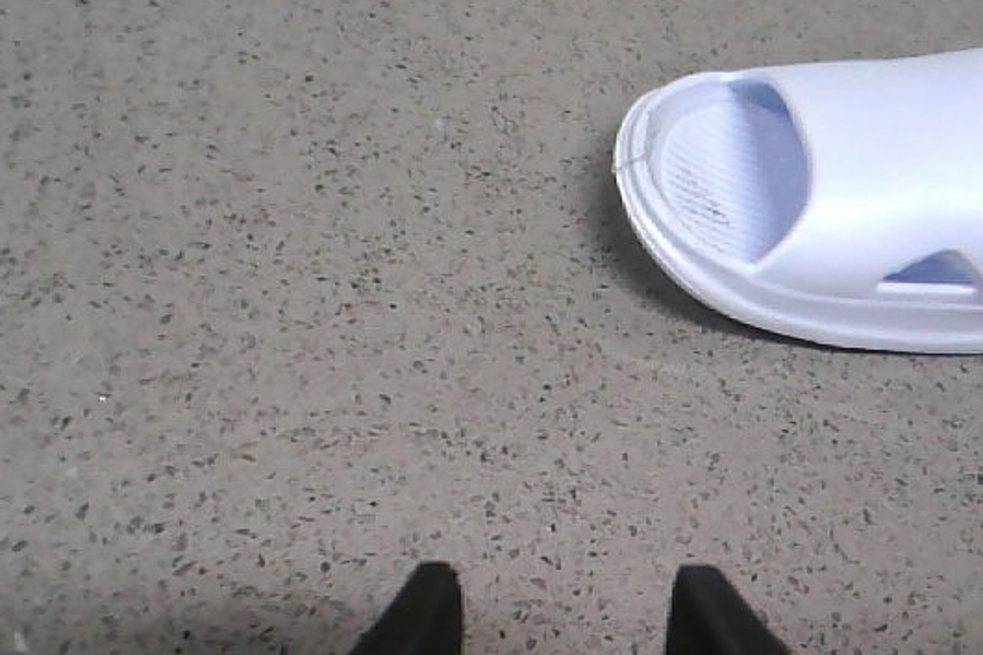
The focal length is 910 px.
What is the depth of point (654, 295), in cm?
27.1
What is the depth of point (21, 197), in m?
0.230
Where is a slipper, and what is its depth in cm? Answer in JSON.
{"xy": [902, 204], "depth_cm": 25.0}
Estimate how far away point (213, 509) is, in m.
0.204
